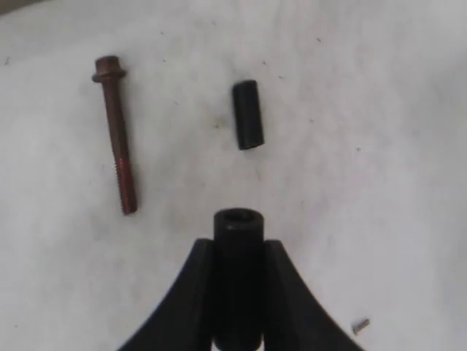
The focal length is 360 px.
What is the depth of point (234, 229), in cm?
10.3
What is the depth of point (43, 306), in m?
0.21
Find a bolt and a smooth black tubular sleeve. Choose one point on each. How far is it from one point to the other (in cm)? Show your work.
Bolt: at (109, 73), depth ~ 21.2 cm
Smooth black tubular sleeve: at (250, 137), depth ~ 23.0 cm
Gap in the image plane ~ 9.1 cm
Depth gap = 23.0 - 21.2 = 1.8 cm
Straight-line distance = sqrt(gap in the image plane**2 + depth gap**2) = sqrt(9.1**2 + 1.8**2) = 9.3 cm
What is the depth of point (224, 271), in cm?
10.4
